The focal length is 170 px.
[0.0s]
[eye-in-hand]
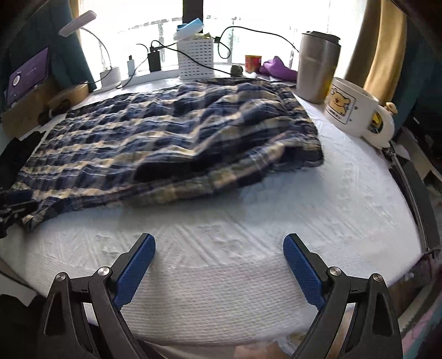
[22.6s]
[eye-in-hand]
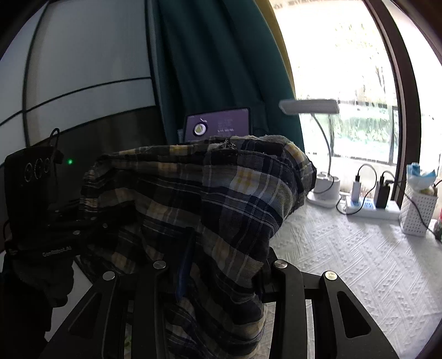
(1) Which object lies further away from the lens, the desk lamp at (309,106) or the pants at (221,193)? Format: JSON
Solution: {"value": "desk lamp"}
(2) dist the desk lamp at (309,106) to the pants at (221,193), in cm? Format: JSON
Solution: {"value_cm": 36.3}
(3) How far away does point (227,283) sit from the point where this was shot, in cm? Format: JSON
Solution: {"value_cm": 7.9}
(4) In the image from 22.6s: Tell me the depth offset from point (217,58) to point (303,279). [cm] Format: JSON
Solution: {"value_cm": -42.0}
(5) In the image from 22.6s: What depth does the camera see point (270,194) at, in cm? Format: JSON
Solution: {"value_cm": 8.4}
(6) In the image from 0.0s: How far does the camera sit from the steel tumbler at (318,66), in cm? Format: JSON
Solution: {"value_cm": 22.5}
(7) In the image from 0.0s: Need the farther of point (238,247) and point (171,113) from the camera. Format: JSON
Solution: {"value": "point (171,113)"}
